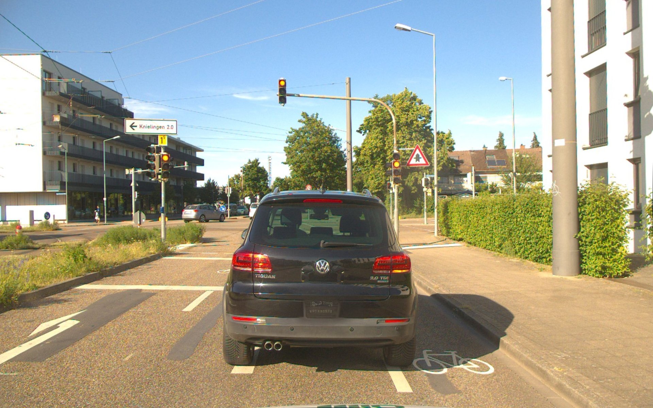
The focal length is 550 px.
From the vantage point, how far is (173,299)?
8.94 metres

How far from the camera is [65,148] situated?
5478 centimetres

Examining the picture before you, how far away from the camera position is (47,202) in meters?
57.4

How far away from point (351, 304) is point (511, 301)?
430 centimetres

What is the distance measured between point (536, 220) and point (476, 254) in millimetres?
2730

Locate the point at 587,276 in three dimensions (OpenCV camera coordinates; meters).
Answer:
(4.88, 1.37, 10.47)

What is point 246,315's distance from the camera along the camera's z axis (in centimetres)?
463

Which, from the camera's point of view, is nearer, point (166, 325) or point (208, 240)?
point (166, 325)

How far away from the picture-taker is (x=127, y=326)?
6.90 m

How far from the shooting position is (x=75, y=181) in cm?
6222

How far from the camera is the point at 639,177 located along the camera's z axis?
602 inches

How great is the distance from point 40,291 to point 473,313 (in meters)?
6.77

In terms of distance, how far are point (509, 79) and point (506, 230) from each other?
64.2 ft

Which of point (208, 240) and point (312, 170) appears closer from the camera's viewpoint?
point (208, 240)

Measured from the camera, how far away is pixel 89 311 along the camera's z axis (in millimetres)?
7791

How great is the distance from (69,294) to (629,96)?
1483 cm

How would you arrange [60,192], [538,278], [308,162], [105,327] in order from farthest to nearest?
[308,162], [60,192], [538,278], [105,327]

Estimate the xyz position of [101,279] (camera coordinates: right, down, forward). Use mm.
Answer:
(-4636, 1522, 11067)

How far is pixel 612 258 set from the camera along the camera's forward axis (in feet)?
34.6

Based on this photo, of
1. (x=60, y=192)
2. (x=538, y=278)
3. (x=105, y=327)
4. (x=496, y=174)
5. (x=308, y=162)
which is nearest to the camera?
(x=105, y=327)

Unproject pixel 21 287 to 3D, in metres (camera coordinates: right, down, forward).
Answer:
(-4.89, 1.31, 8.66)

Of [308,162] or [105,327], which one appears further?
[308,162]

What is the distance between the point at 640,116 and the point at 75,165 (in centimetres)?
6096
